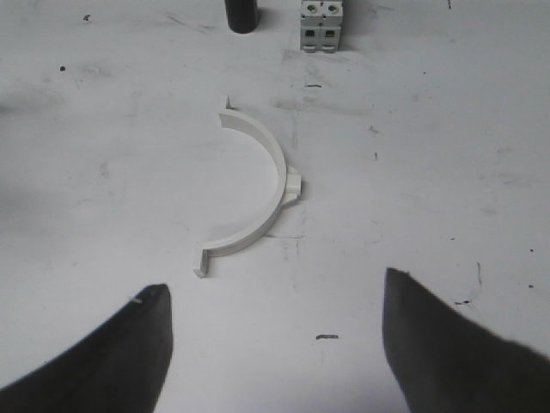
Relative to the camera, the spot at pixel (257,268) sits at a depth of 31.5 cm.
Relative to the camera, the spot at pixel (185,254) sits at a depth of 32.1 cm.
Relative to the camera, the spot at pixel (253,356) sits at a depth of 28.9 cm.
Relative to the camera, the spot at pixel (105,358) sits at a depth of 7.8 cm.
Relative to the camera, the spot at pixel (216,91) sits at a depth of 38.4 cm.
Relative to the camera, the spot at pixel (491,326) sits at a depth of 29.2 cm.
